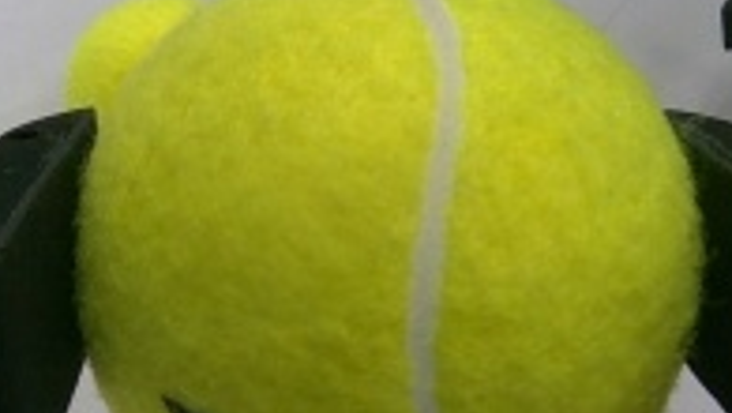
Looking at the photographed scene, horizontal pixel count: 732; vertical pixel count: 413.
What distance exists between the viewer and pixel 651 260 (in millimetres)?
67

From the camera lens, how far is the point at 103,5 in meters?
0.341

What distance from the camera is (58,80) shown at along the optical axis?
0.306m

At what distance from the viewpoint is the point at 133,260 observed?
0.213ft

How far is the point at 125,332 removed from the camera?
0.066m

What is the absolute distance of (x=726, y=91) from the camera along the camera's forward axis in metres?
0.390

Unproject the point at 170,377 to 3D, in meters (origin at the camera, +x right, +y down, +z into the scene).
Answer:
(-0.016, 0.014, 0.064)

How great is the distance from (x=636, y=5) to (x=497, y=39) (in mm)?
392

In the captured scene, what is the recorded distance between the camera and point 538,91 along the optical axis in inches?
2.50

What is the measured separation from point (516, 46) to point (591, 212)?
0.014 metres

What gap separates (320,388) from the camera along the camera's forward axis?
6.0 cm

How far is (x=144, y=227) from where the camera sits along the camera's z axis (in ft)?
0.210

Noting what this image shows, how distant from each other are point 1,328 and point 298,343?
0.094 ft

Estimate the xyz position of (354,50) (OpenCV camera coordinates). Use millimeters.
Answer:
(-1, -12, 62)

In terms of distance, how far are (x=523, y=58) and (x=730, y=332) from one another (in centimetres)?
4.4

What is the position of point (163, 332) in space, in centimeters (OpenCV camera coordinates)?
(-1.6, 1.0, 6.3)
